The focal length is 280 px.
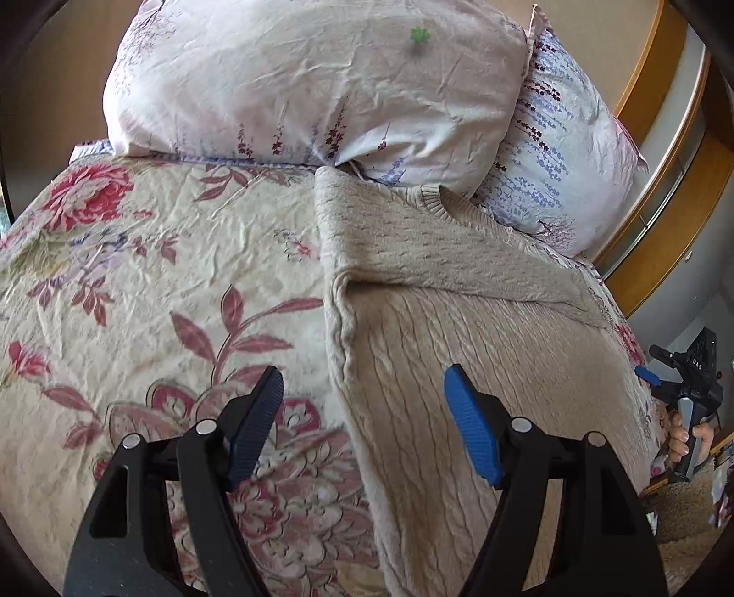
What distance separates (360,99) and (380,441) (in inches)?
11.63

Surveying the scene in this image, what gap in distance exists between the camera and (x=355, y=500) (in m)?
0.113

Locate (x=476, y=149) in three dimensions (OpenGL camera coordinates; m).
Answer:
(0.145, 0.195, -0.309)

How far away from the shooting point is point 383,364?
164mm

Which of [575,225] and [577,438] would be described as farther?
[575,225]

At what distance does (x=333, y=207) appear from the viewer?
0.800 ft

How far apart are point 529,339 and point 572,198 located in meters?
0.333

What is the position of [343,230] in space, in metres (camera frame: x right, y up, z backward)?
(-0.018, 0.057, -0.229)

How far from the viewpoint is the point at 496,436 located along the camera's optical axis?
6.9 centimetres

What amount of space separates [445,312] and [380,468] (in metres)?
0.137

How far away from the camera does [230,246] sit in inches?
7.66

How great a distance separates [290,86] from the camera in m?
0.208

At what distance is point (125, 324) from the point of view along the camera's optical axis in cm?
12.4

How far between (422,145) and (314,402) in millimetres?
292

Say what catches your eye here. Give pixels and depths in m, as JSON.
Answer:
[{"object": "bedspread", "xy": [160, 275], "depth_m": 0.156}, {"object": "sweater", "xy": [458, 321], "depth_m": 0.217}]

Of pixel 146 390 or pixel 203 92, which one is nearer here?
pixel 146 390

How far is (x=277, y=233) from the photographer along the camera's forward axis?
0.223m

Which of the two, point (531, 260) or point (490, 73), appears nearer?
point (490, 73)
